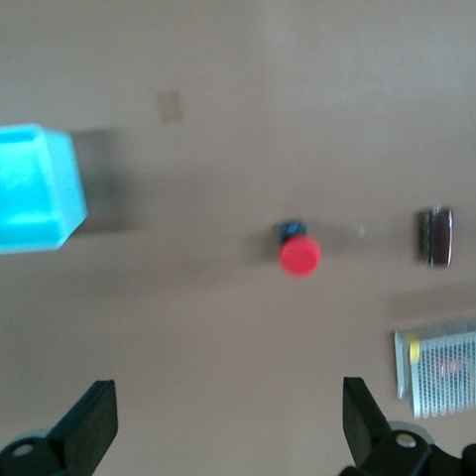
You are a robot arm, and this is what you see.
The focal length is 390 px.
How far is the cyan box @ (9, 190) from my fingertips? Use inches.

Close to 15 inches.

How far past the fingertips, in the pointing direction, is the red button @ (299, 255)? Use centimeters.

20 centimeters.

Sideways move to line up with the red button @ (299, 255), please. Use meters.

0.05 meters right, more or less.

